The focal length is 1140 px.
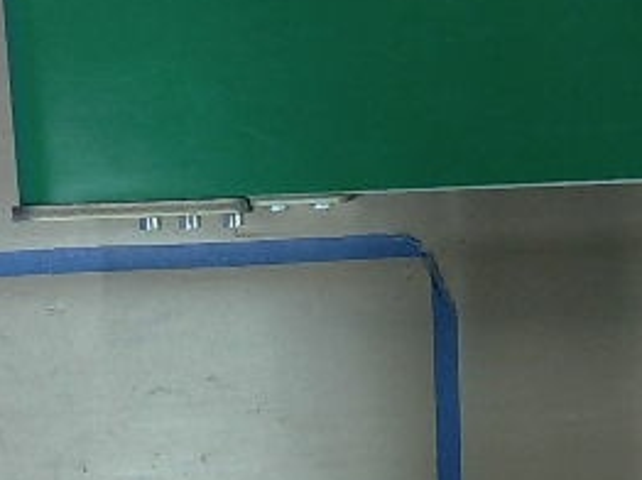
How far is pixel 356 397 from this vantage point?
1.513 feet

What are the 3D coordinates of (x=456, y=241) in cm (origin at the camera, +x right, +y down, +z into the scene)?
(5.5, 0.1, 45.8)

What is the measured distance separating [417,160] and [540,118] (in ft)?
0.14

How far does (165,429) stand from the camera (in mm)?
464

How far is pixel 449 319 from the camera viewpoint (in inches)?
18.08

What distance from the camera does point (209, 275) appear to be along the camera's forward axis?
461mm

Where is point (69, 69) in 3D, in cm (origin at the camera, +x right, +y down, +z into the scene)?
(-8.3, -5.6, 38.9)

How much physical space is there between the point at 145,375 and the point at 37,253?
0.214 ft

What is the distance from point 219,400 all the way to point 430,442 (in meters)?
0.09

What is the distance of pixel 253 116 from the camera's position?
1.272 feet

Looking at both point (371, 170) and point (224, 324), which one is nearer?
point (371, 170)

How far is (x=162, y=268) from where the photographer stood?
0.46 metres

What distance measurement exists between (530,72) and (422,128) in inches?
1.59

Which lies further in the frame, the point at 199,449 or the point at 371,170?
the point at 199,449

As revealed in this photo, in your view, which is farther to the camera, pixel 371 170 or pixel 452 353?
pixel 452 353

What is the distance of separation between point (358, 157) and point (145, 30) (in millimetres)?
82

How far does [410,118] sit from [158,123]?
0.277 feet

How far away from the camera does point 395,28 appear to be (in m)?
0.39

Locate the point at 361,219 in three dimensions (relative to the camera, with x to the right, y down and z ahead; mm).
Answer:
(16, -8, 459)

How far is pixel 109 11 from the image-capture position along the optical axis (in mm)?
388

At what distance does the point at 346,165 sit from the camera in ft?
1.27
